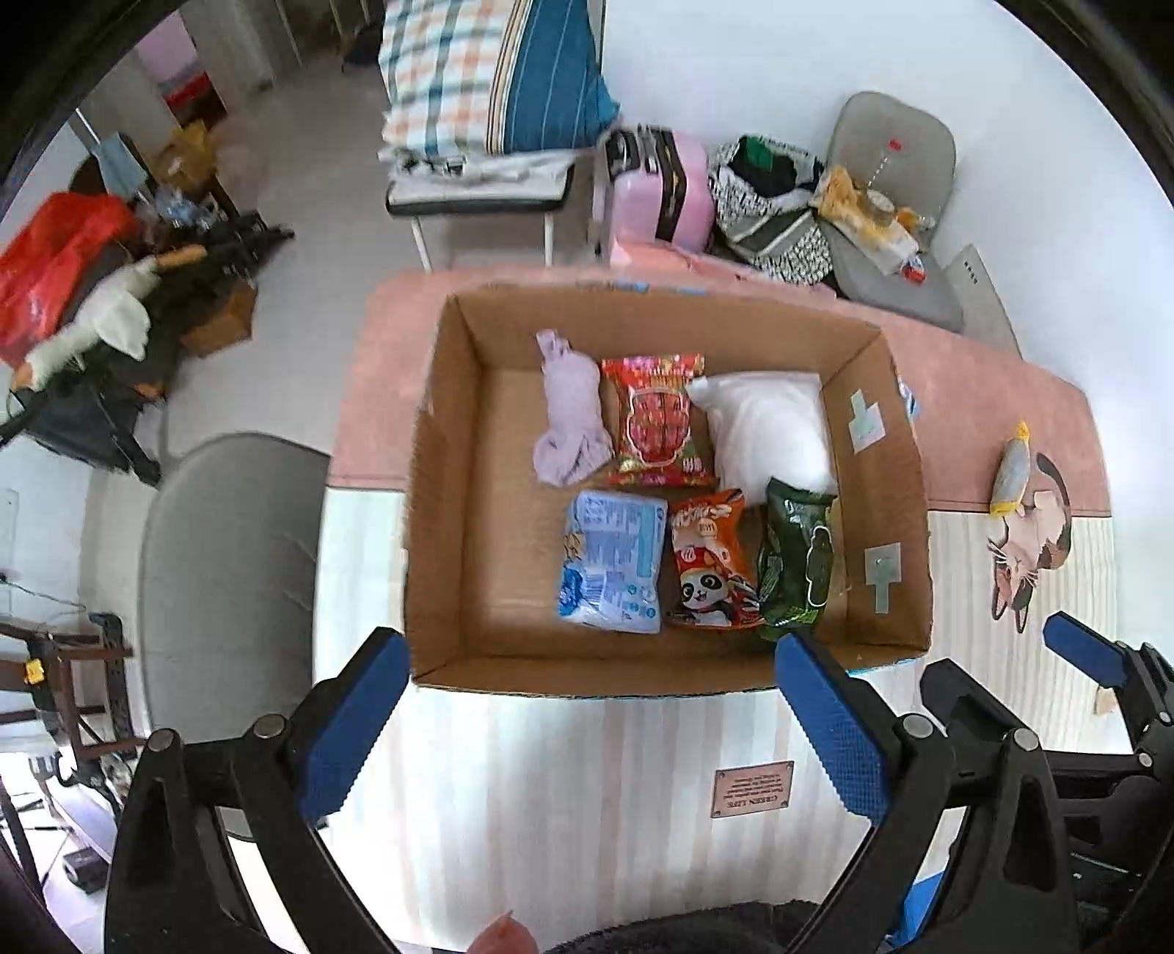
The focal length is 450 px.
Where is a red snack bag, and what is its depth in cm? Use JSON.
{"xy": [660, 423], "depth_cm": 32.0}
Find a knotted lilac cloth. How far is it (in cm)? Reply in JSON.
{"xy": [568, 412], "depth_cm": 31.3}
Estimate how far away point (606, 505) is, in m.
0.301
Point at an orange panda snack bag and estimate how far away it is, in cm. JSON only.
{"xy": [708, 562], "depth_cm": 28.7}
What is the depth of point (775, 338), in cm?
30.6
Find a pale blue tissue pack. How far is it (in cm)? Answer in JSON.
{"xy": [613, 562], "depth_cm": 29.0}
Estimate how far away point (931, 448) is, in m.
0.368
